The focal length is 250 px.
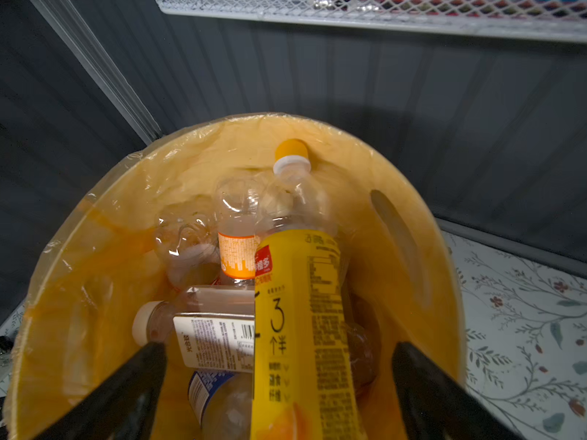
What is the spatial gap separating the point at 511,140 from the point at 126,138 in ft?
2.684

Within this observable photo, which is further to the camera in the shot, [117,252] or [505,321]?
[505,321]

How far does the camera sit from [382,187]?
18.6 cm

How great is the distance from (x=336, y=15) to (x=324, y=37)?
0.171m

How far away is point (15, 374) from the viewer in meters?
0.134

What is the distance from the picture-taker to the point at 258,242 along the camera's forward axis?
0.720ft

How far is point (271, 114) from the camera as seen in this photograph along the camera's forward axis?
0.677 feet

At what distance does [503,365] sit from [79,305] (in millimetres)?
498

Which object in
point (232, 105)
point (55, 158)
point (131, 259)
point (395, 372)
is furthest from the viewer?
point (55, 158)

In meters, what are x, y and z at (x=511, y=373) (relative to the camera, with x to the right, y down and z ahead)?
(0.291, 0.192, 0.352)

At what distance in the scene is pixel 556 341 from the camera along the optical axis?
36.3 centimetres

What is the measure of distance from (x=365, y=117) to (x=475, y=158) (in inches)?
6.32

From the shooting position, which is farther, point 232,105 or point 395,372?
point 232,105

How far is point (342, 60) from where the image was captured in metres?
0.324

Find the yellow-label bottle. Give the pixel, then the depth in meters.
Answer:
(298,304), 0.133 meters

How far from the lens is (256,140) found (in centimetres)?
22.4

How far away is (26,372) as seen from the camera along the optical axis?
13.8 centimetres

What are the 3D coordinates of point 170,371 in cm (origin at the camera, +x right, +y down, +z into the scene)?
(-12.1, 13.9, 23.8)
